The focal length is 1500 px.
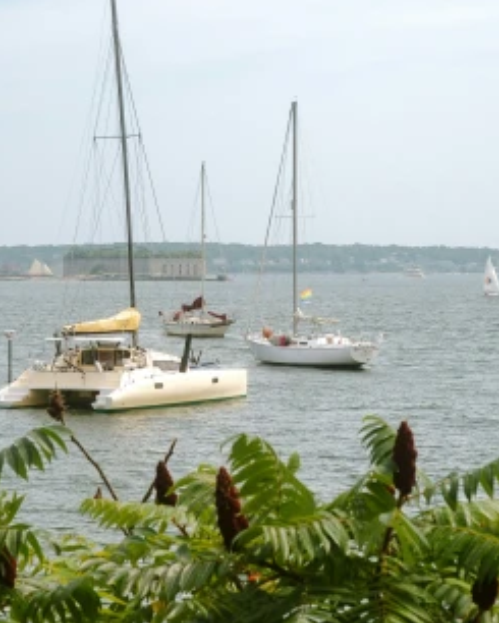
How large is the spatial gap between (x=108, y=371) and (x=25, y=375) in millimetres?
3428

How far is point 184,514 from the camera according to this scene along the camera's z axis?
17.5 feet

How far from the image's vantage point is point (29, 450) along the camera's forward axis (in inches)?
199

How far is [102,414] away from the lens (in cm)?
5745

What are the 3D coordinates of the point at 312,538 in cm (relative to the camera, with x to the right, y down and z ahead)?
(18, 67, 446)

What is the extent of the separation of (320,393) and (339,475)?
3200 cm

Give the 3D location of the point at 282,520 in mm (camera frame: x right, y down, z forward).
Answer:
(100, 652, 4731)

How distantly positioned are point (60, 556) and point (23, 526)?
3.61ft

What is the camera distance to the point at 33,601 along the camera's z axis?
16.0 ft

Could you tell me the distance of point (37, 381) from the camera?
57960 mm

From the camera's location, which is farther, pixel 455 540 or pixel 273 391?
pixel 273 391

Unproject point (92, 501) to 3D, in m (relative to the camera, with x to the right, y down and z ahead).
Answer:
(-0.66, 0.80, 6.29)

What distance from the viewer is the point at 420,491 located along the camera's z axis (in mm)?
5189

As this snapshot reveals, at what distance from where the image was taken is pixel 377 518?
456 centimetres

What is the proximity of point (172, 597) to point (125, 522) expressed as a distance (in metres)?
1.18

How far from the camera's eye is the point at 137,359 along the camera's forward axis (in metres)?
59.6

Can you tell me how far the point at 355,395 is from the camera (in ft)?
229

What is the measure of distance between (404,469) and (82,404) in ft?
177

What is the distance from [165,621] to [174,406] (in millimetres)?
55351
